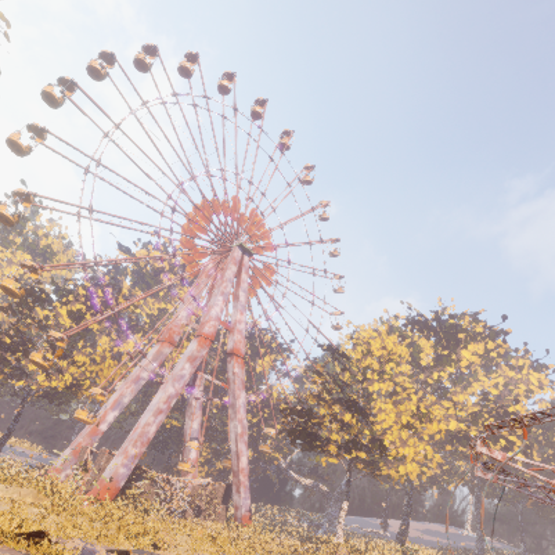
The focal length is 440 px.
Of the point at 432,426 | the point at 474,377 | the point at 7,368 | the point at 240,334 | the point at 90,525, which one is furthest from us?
the point at 474,377

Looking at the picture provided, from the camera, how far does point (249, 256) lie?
50789 millimetres

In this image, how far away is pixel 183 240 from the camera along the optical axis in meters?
46.4

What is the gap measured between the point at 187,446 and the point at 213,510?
21.0 feet

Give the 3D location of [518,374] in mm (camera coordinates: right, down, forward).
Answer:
(38718, 15798, 68882)

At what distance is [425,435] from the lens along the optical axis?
36.7m

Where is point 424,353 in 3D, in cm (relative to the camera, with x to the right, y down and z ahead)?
(1844, 976, 5436)

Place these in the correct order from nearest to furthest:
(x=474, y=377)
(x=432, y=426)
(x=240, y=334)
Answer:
(x=432, y=426) < (x=240, y=334) < (x=474, y=377)

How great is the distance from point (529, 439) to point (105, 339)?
65.5 m

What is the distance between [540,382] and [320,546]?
53.5 m

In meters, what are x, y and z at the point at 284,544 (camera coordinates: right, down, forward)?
(0.54, 20.45, 32.14)

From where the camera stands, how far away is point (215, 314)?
42316 millimetres

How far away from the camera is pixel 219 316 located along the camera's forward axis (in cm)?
4276

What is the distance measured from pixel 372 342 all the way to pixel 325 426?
8399 millimetres

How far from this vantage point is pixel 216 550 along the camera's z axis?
18.8 meters

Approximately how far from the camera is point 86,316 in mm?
46215

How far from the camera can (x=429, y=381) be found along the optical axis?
5219 centimetres

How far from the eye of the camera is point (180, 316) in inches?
1806

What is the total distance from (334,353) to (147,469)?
18.3 metres

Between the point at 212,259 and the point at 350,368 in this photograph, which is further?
the point at 212,259

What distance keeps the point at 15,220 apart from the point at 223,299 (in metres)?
18.4

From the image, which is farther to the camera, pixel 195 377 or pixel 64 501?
pixel 195 377

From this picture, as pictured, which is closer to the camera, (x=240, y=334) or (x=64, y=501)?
(x=64, y=501)
